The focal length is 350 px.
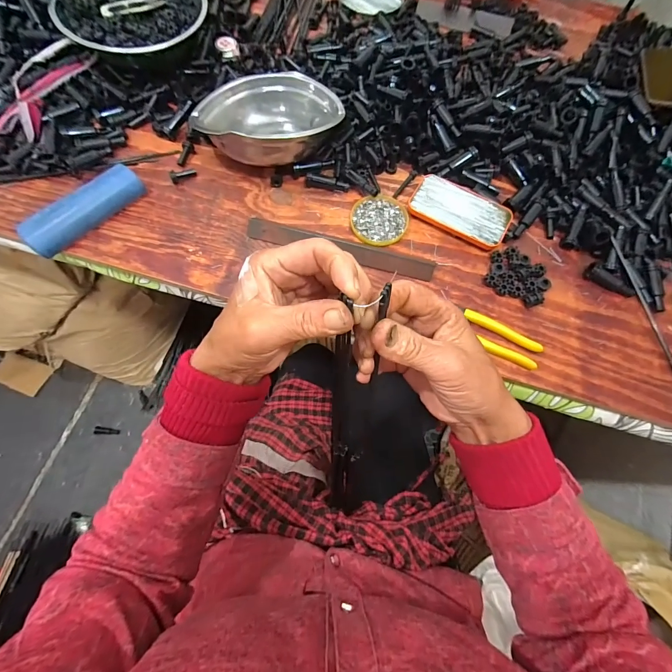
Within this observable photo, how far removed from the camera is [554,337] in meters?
0.46

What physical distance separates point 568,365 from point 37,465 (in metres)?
1.42

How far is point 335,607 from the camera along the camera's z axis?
28.1 centimetres

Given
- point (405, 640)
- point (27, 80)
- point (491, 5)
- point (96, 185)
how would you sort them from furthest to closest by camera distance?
1. point (491, 5)
2. point (27, 80)
3. point (96, 185)
4. point (405, 640)

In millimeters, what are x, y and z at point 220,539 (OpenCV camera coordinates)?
(-151, 266, 491)

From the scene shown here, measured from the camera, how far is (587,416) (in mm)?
457

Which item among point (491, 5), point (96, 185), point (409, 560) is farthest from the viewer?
point (491, 5)

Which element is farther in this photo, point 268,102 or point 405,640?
point 268,102

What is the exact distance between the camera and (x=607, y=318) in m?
0.47

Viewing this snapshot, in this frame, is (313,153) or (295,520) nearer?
(295,520)

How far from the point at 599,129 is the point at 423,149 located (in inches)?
11.39

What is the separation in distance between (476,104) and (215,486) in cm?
63.9

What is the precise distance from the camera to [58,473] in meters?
1.12

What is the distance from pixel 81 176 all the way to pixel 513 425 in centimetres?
66.9

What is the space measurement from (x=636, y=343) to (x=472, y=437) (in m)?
0.37

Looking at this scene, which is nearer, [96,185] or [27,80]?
[96,185]

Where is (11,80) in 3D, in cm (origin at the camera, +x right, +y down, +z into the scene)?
(-51.0, -40.6, 54.6)

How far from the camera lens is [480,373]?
0.24 m

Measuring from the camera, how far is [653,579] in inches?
18.34

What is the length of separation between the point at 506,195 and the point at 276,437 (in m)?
0.51

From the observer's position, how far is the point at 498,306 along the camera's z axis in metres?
0.47

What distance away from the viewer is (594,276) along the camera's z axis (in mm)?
476

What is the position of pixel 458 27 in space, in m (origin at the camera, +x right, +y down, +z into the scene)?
(0.255, -0.638, 0.671)
